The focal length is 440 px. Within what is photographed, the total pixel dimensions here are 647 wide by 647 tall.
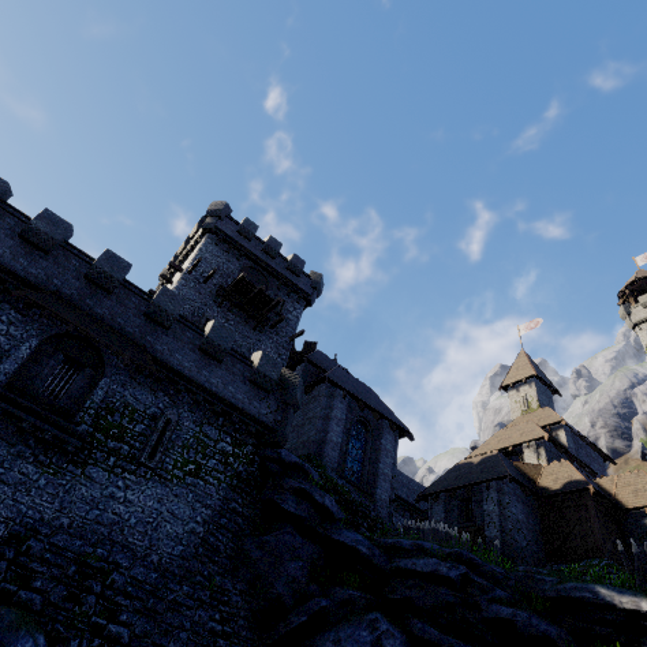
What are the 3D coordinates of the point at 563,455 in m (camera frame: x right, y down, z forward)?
(17.92, 9.95, 34.95)

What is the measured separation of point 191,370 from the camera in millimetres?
19961

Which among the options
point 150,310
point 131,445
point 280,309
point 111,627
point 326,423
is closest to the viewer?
point 111,627

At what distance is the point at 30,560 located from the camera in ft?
43.7

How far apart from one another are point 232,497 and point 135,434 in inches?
196

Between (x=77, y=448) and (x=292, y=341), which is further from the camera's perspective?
(x=292, y=341)

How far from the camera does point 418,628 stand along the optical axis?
17174mm

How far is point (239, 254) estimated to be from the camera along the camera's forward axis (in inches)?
1336

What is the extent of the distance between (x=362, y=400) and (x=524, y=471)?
1318 centimetres

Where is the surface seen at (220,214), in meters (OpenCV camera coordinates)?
(-8.23, -8.54, 33.61)

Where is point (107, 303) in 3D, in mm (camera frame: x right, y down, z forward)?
(-9676, -877, 18672)

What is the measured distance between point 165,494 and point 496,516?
1919cm

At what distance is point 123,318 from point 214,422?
6279 millimetres

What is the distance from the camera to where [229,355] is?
71.4 feet

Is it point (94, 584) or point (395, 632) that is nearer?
point (94, 584)

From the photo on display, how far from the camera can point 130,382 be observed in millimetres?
18194

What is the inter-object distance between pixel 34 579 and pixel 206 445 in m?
7.62

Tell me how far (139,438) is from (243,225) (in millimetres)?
21347

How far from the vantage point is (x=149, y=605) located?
14756 millimetres

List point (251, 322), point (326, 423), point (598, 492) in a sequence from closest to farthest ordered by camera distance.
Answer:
1. point (326, 423)
2. point (598, 492)
3. point (251, 322)

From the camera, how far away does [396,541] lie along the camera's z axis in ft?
64.5

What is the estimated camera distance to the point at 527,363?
157 feet

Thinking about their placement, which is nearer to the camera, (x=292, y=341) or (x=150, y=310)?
(x=150, y=310)
